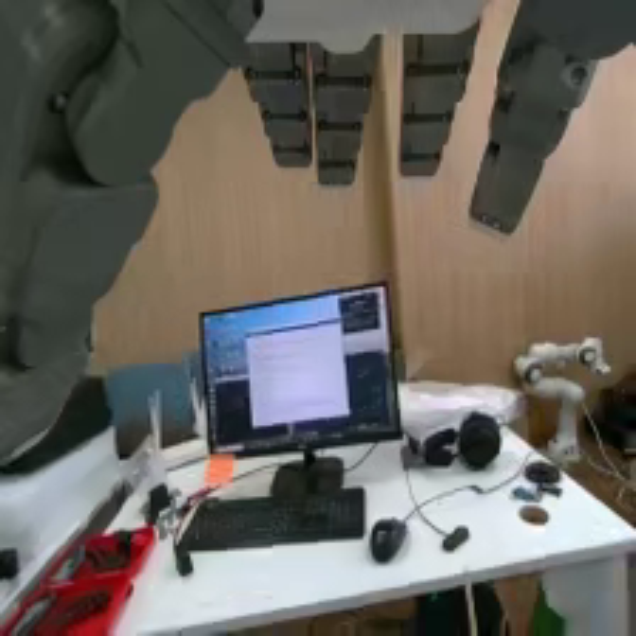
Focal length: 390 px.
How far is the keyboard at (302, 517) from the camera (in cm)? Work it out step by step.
Actual size ≈ 44.1 cm
Edge pixels: (187, 527), (365, 513)
Apparent size = √((365 - 187)² + (527 - 513)²) = 179 px
Distance from the camera = focal length · actual size / apparent size = 390 · 44.1 / 179 = 96.1 cm
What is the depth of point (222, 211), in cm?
279.2
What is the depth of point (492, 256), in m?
2.649
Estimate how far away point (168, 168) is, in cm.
277.4
